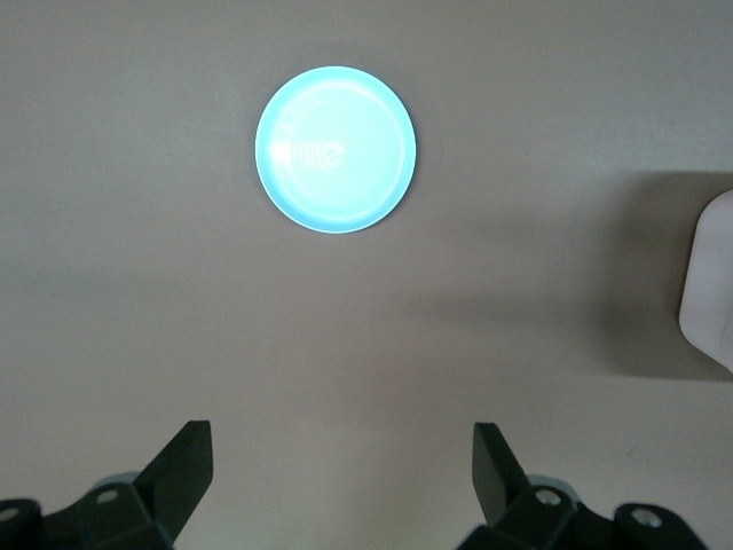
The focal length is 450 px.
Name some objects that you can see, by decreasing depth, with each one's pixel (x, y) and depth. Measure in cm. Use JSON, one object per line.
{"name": "light blue round plate", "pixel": [336, 146], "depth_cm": 52.0}
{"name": "white plastic container", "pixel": [706, 315], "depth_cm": 48.8}

